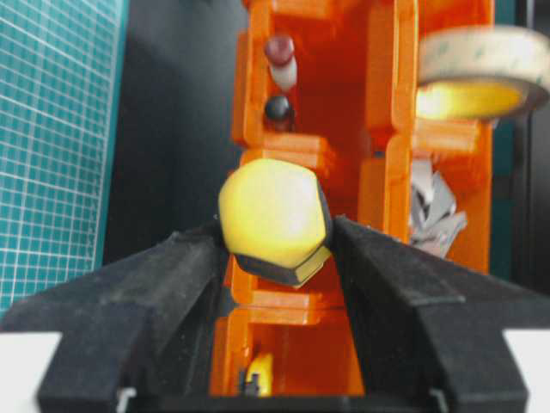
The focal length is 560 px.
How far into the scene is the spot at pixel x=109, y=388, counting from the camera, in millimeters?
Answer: 78 millimeters
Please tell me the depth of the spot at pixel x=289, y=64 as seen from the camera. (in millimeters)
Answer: 357 millimeters
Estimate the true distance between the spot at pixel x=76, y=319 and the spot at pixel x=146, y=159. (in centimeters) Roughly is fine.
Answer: 44 centimeters
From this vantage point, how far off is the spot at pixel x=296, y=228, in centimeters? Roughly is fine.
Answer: 13 centimeters
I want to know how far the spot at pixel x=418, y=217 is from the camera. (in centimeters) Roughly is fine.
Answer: 35 centimeters
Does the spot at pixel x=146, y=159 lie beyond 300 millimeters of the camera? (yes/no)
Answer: yes
